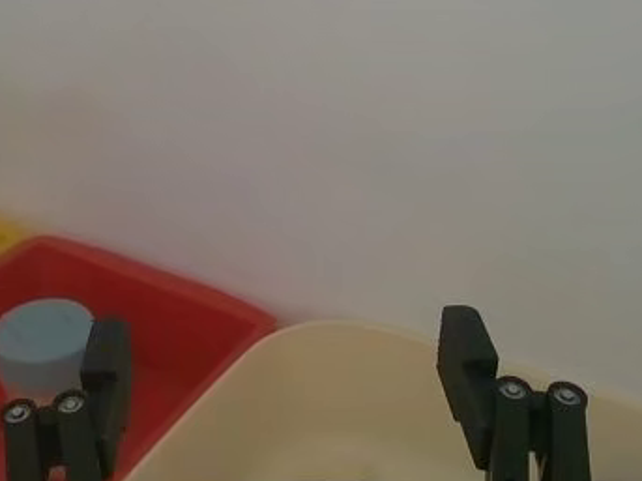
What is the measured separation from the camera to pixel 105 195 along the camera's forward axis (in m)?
0.445

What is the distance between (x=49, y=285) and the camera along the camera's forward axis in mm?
457

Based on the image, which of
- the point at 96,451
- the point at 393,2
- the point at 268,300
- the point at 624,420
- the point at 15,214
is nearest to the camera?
the point at 96,451

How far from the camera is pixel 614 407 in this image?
13.64 inches

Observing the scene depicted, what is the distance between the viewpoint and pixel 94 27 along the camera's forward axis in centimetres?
39.4

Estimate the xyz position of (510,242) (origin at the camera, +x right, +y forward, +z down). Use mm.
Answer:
(85, 347, 0)

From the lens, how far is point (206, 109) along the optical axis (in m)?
0.386

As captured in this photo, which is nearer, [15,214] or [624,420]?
[624,420]

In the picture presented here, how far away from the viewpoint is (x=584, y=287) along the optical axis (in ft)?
1.122

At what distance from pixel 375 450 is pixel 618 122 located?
0.209 m

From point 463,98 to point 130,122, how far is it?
19.2cm

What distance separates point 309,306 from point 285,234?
43mm

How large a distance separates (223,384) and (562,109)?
19.1cm

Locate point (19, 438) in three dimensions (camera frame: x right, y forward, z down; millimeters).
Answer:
(-57, 140, 38)

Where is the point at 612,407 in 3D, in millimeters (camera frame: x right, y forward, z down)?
(128, 347, 73)

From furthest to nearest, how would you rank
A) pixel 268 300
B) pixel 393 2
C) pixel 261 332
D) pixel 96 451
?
pixel 268 300 → pixel 261 332 → pixel 393 2 → pixel 96 451

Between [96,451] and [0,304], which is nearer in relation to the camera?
[96,451]

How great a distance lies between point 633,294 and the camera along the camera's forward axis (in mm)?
334

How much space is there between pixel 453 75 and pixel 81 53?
214 mm

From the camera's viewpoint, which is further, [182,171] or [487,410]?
[182,171]

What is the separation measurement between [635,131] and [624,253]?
2.14 inches

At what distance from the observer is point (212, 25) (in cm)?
36.3

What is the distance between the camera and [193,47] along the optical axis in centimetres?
37.3
